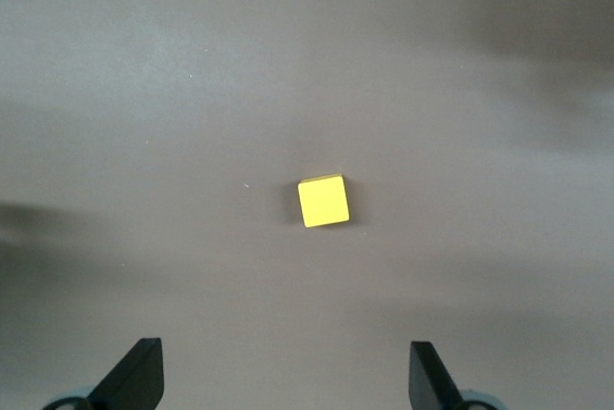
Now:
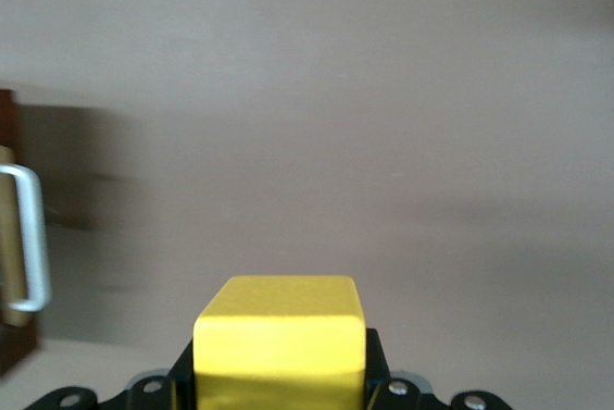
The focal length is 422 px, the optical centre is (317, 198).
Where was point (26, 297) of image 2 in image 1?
out of view
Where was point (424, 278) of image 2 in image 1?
[276, 302]
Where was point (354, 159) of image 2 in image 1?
[203, 166]
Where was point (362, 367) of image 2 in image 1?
moved
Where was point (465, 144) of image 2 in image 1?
[319, 157]
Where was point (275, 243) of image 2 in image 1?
[116, 254]
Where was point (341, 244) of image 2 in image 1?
[187, 259]
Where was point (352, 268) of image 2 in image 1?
[199, 286]
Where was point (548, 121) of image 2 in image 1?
[404, 138]
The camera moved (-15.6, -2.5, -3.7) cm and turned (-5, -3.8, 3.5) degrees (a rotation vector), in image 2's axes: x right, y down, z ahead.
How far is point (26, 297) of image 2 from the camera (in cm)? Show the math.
Same point in image 1: out of view, so can't triangulate
Depth by eye: about 49.4 cm
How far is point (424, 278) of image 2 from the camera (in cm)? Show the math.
Same point in image 1: (276, 302)
Lens distortion: small
Without the rotation = (276, 302) rotated by (5, 3.8, -3.5) degrees = (310, 265)
Disparity in x = 310 - 424 = -114 px
Pixels from centre = 310 - 317 = -7 px
Depth = (focal length * move right - pixels from centre * move ahead) / disparity = (422 * (-15.6) - (-7) * (-3.7)) / (-114) = (-6583.2 - 25.9) / (-114) = -6609.1 / (-114) = 58.0 cm
